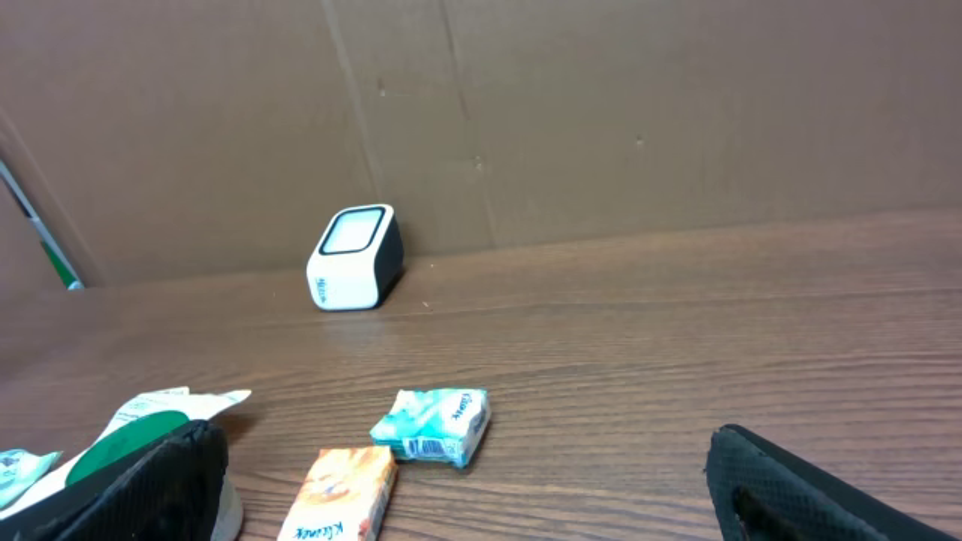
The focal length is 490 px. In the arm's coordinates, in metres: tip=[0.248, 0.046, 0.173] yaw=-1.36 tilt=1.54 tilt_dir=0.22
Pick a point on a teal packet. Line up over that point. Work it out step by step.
Teal packet: pixel (432, 426)
Spot straight below the gripper: below the image
Offset right in the image: about -0.063 m
Offset up in the image: about 0.176 m
Image right, in the arm's axes = (cos(yaw), sin(yaw)) = (cos(-1.36), sin(-1.36)) = (0.209, -0.978)
Image up, in the arm's axes = (-sin(yaw), cos(yaw)) = (0.978, 0.209)
Move = offset right * image right + offset up * image up = -0.063 * (0.209, -0.978) + 0.176 * (0.978, 0.209) = (0.159, 0.098) m
Target = tip + move = (0.248, 0.046) + (0.159, 0.098) = (0.407, 0.144) m
Length of the move = sqrt(0.159^2 + 0.098^2) = 0.187 m
Lined up to begin with (within 0.02 m)? 0.187 >= 0.02, so no
